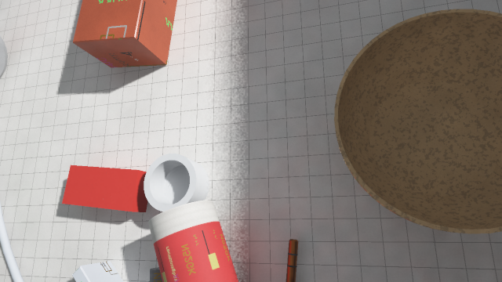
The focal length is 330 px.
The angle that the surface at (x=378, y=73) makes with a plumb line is 29°.
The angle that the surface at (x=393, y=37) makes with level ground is 86°.
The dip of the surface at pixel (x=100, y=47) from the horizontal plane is 90°.
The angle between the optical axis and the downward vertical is 21°.
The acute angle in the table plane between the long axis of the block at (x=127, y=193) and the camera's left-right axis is 6°.
